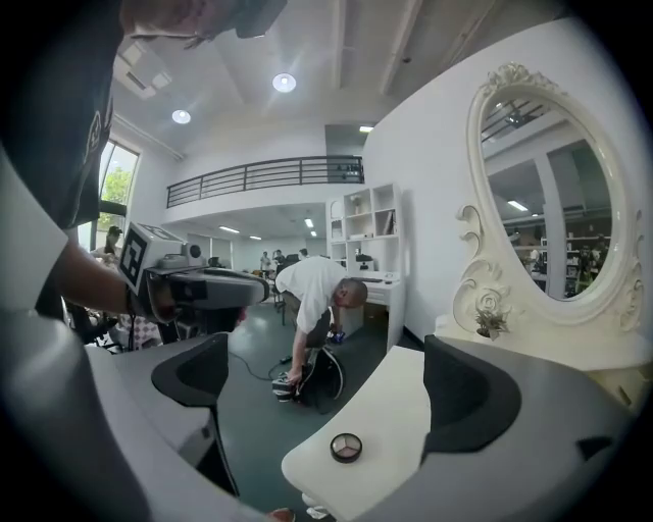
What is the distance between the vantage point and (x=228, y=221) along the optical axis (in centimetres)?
395.5

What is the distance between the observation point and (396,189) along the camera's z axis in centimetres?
156.5

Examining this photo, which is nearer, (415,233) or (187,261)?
(187,261)

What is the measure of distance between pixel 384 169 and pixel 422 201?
3.846ft

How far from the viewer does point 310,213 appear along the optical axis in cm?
392.6

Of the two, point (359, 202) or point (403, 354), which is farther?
point (359, 202)

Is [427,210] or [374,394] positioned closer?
[374,394]

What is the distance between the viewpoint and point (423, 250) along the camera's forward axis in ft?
4.841

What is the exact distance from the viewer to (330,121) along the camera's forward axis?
332.9 centimetres

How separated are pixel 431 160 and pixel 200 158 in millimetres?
5388

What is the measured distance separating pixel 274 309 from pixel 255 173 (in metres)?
3.253

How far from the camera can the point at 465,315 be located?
0.946ft

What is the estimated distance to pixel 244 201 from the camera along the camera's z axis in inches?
128.30

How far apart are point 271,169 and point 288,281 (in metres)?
3.402

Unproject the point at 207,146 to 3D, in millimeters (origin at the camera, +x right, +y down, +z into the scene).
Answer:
(-3398, -3336, 3157)

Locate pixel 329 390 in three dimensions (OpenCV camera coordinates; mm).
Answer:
(28, 1063, 1048)

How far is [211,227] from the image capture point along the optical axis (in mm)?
4273
